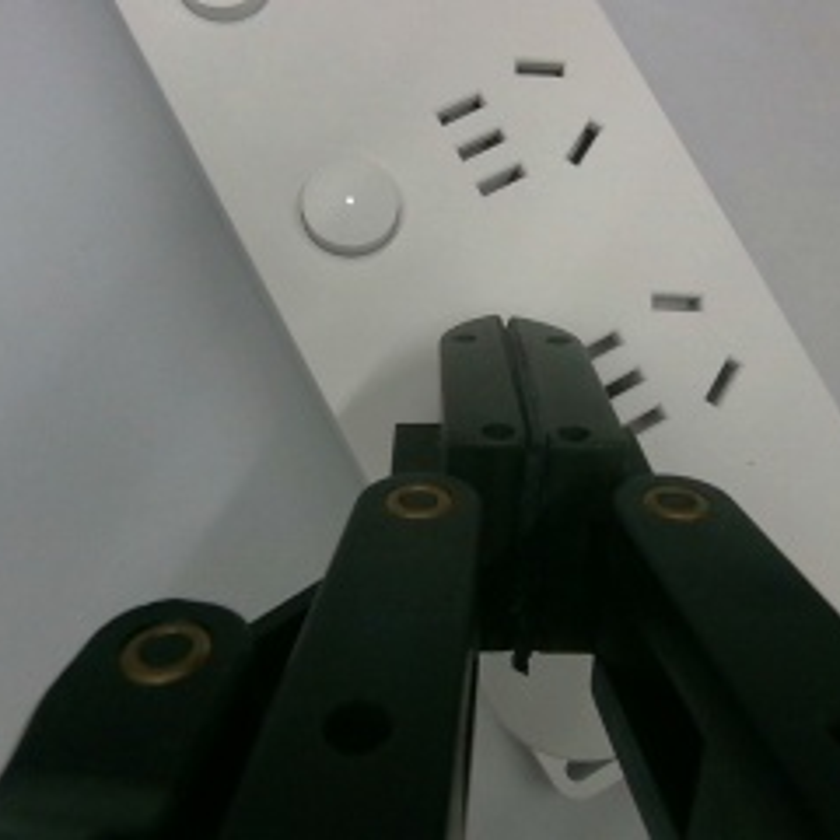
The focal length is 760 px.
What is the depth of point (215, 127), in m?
0.112
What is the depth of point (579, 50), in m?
0.119
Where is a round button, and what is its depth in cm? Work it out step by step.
Location: (348, 208)
Endpoints: (317, 244), (386, 174)
Size in pixels = √((386 − 317)² + (244 − 174)²) = 98 px
Physical size ≈ 1.5 cm
Distance from the camera = focal length × physical size / size in pixels = 760 × 1.5 / 98 = 11.6 cm
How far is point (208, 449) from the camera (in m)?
0.137
